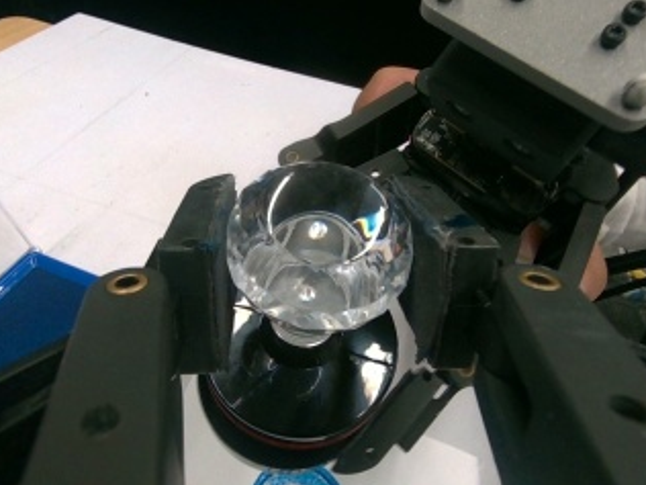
Q: Depth to the spot at pixel <250, 150>, please. A rough figure will do. Tell me briefly.
A: That's 38 centimetres.
Q: Say the depth of the spot at pixel <213, 232>. A rough figure will do. Tell me briefly.
A: I'd say 8 centimetres.
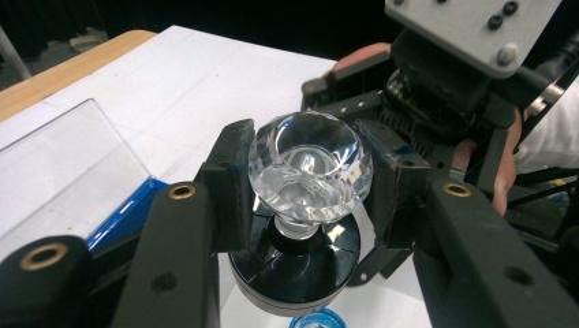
Q: Depth to the spot at pixel <317, 108>, please. A rough figure will do. Tell me briefly.
A: That's 18 centimetres.
Q: Say the depth of the spot at pixel <407, 79>. A rough figure will do. Tell me briefly.
A: I'd say 17 centimetres.
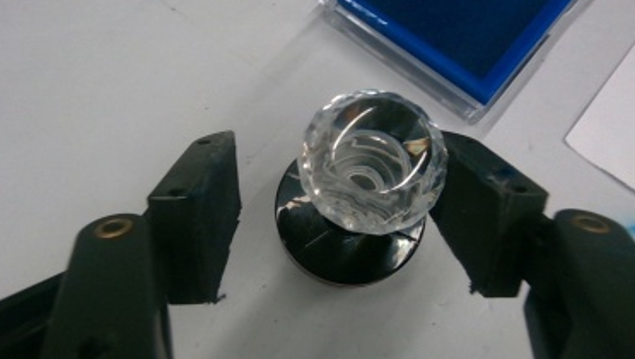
Q: Depth to the spot at pixel <12, 72>, please. A rough figure will do. Tell me briefly.
A: That's 17 centimetres.
Q: Say the depth of the spot at pixel <345, 274>. A rough figure will do. Tell me briefly.
A: I'd say 12 centimetres.
